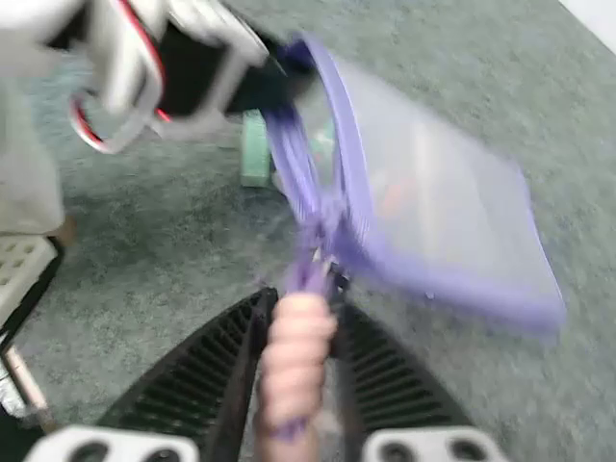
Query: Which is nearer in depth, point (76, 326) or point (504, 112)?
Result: In this photo, of point (76, 326) and point (504, 112), the one closer to the camera is point (76, 326).
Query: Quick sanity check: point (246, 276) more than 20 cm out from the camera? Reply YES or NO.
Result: YES
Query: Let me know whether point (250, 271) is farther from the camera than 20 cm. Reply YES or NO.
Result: YES
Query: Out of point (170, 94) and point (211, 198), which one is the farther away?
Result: Of the two, point (170, 94) and point (211, 198), the farther is point (211, 198).
